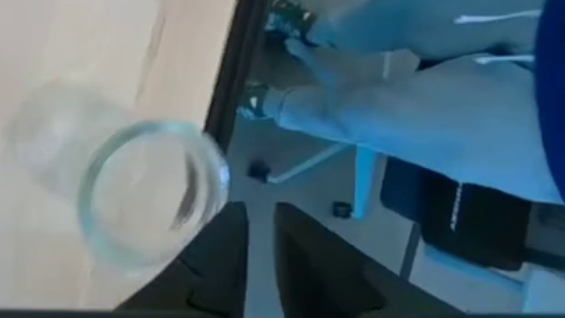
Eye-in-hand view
What depth does the camera see pixel [45, 64] at? Report lengths in millimeters. A rough figure will do.
=> about 227 millimetres
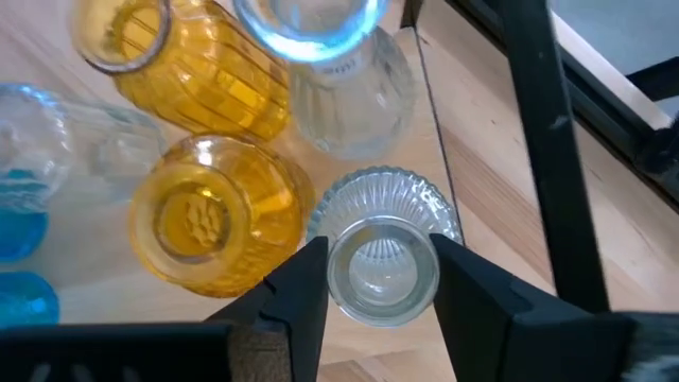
What depth does the camera see the amber vase at pixel [207, 222] at? Report lengths in millimeters. A rough figure will do.
=> about 126 millimetres
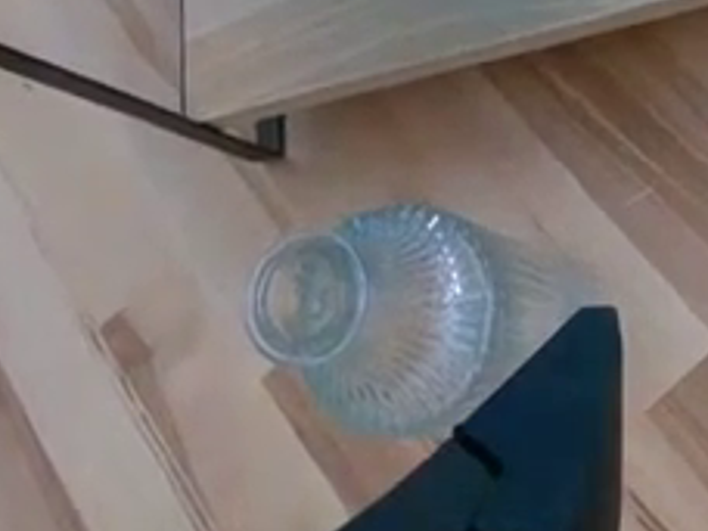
What depth does the camera see pixel [38, 333] at? Report lengths in millimeters. A rough figure will do.
=> about 441 millimetres
